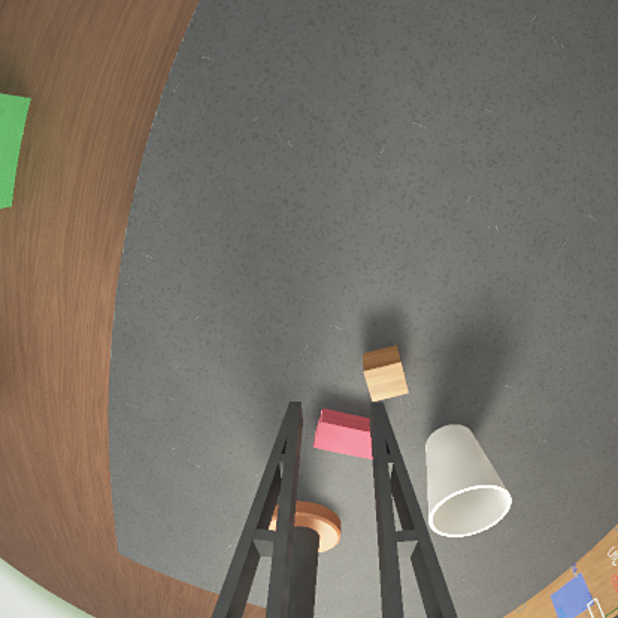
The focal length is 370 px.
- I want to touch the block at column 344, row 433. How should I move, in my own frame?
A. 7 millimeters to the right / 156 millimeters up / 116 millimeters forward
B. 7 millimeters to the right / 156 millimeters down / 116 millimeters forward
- B. 7 millimeters to the right / 156 millimeters down / 116 millimeters forward
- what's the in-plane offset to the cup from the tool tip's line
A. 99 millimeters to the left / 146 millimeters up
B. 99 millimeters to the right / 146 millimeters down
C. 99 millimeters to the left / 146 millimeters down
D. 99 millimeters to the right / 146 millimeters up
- B. 99 millimeters to the right / 146 millimeters down
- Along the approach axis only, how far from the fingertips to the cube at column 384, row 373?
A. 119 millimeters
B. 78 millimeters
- A. 119 millimeters
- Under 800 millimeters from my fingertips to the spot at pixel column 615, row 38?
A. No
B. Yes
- B. Yes
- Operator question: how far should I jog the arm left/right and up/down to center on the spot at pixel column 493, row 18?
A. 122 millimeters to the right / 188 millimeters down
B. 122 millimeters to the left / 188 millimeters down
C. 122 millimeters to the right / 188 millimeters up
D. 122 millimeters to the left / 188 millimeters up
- C. 122 millimeters to the right / 188 millimeters up
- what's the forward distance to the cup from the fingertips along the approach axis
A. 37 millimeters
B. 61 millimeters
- B. 61 millimeters
